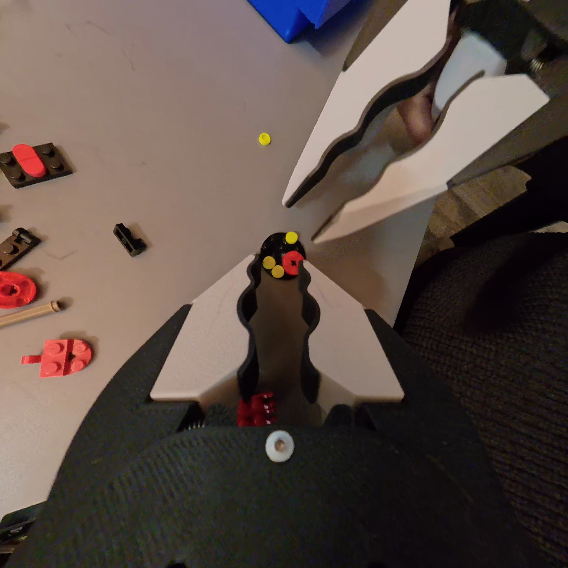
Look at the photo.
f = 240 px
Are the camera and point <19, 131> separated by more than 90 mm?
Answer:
yes
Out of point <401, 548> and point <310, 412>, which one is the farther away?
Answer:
Point <310, 412>.
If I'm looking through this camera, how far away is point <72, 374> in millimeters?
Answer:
Close to 112 mm.
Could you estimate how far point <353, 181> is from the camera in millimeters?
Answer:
Looks like 196 mm.
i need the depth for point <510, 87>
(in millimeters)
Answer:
Close to 91 mm.
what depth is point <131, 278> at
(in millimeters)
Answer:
Around 127 mm.
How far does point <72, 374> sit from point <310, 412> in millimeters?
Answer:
I'd say 129 mm.
